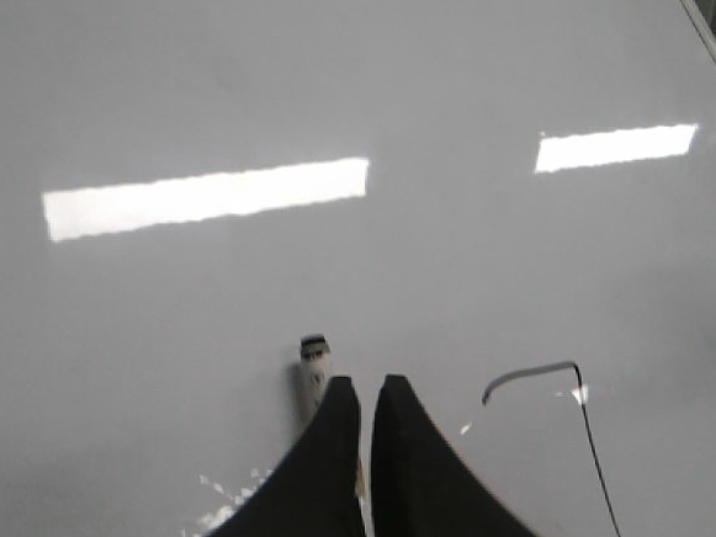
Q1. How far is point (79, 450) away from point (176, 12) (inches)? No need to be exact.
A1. Around 10 in, point to point.

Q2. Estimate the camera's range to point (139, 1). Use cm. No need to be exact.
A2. Maybe 36 cm.

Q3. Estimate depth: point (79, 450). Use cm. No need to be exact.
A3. Close to 28 cm.

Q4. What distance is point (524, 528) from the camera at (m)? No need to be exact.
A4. 0.07 m, roughly.

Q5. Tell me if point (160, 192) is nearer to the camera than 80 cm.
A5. yes

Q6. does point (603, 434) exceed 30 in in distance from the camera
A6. no

